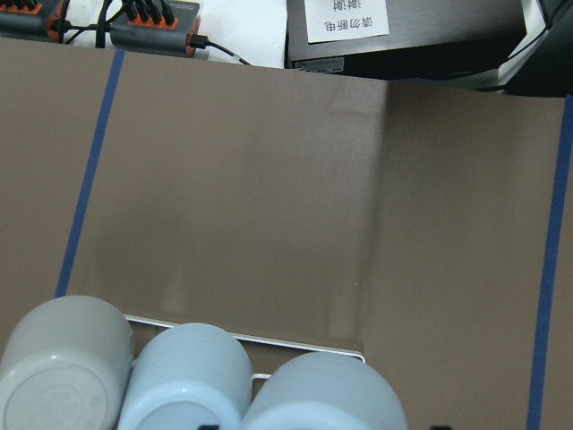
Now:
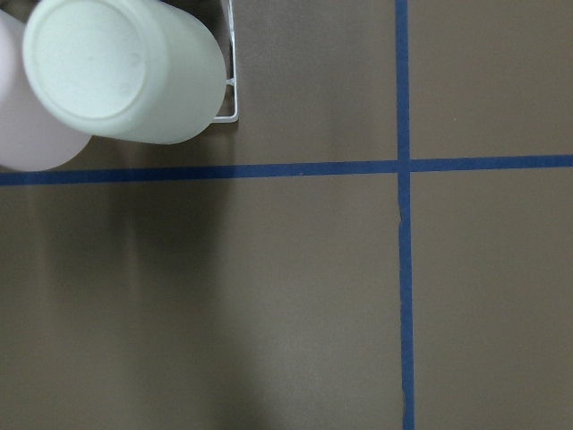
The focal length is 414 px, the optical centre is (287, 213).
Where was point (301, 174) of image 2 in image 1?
out of view
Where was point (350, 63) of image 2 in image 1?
out of view
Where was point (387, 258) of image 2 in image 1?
out of view
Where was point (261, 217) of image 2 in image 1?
out of view
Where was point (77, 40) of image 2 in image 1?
out of view
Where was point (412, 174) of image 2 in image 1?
out of view
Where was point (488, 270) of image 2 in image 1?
out of view
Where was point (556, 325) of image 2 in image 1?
out of view
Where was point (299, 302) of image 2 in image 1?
out of view
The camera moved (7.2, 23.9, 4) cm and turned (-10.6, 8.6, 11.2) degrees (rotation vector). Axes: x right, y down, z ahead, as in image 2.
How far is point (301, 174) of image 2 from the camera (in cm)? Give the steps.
Match in image 1: out of view, so can't triangulate
Depth ≈ 32.4 cm
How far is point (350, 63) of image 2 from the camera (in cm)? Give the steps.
Match in image 1: out of view, so can't triangulate
Depth ≈ 32.2 cm
